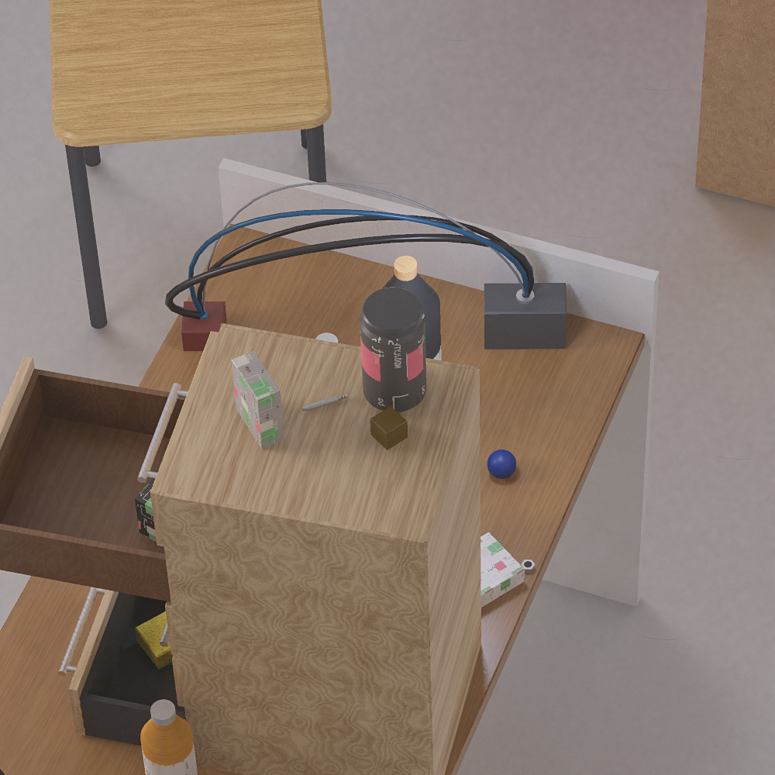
What's the z-distance of the box seen at (257, 399) from the camera? Tell me briefly.
Answer: The camera is 3.66 m from the box seen at (257, 399).
Estimate depth: the block seen at (388, 428). Tell me briefly.
Answer: Looks like 3.70 m.
Can you estimate how far point (484, 286) is from the block seen at (388, 428)? Tell me briefly.
Answer: Looks like 0.84 m.
distance from camera to point (484, 286)? Tell me briefly.
Answer: Close to 4.51 m.
What is the depth value of the jar seen at (393, 349)? Tell me briefly.
Answer: Roughly 3.67 m.
Work out how far the bottle seen at (167, 742) is from the camera's viewpoint. Tell me briefly.
Answer: Somewhere near 3.95 m.
